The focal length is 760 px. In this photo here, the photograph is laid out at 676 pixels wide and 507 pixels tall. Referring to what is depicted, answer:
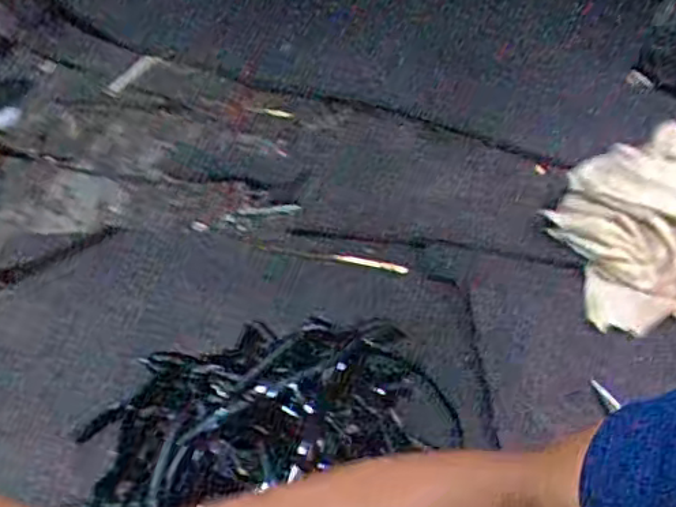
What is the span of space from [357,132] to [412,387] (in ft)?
1.491

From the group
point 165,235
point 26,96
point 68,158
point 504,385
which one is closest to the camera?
point 504,385

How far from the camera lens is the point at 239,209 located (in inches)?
45.28

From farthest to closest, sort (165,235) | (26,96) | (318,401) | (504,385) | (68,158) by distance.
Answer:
(26,96), (68,158), (165,235), (504,385), (318,401)

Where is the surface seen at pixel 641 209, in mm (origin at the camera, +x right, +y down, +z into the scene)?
(408, -60, 1002)

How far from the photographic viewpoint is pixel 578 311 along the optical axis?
96.5 cm

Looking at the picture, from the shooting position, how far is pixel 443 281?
97.8 centimetres

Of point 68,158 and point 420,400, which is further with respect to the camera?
point 68,158

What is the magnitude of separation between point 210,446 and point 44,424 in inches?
9.13

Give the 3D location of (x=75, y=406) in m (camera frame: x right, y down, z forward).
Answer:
(-0.295, 0.172, 0.862)

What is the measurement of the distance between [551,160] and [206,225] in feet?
1.749

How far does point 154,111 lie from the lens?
1380 mm

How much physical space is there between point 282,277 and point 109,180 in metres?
0.351

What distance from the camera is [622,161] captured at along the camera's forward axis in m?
1.064

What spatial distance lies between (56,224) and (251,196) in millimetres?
296

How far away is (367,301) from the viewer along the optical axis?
99.6 cm

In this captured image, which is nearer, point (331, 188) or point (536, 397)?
point (536, 397)

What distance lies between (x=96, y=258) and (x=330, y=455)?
0.490 m

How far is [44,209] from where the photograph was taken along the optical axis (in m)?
1.166

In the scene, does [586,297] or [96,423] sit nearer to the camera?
[96,423]

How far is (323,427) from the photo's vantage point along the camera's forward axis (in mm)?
796

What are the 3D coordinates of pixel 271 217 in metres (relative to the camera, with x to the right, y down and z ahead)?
(-0.100, -0.055, 1.145)

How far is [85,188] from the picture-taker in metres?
1.175
